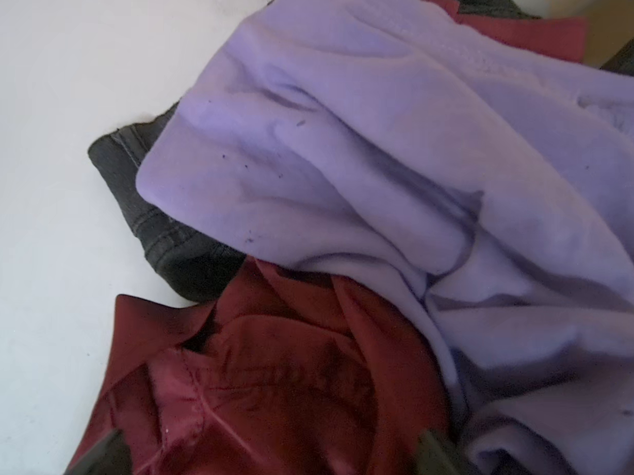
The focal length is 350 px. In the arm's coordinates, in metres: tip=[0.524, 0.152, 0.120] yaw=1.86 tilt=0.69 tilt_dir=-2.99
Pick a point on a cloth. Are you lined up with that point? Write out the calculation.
Cloth: pixel (227, 419)
Going straight down, the gripper lands at: (259, 422)
Error right in the picture ≈ -0.011 m
Error up in the picture ≈ 0.000 m
Picture right, in the arm's axes = (cos(yaw), sin(yaw)) = (cos(1.86), sin(1.86)) = (-0.285, 0.958)
Picture up, in the arm's axes = (-sin(yaw), cos(yaw)) = (-0.958, -0.285)
Move = error right · picture right + error up · picture up = -0.011 · (-0.285, 0.958) + 0.000 · (-0.958, -0.285) = (0.003, -0.011) m
Target = tip + move = (0.524, 0.152) + (0.003, -0.011) = (0.527, 0.141) m
Distance to move = √(0.003² + (-0.011)²) = 0.011 m
Lined up (within 0.02 m)? 0.011 < 0.02, so yes
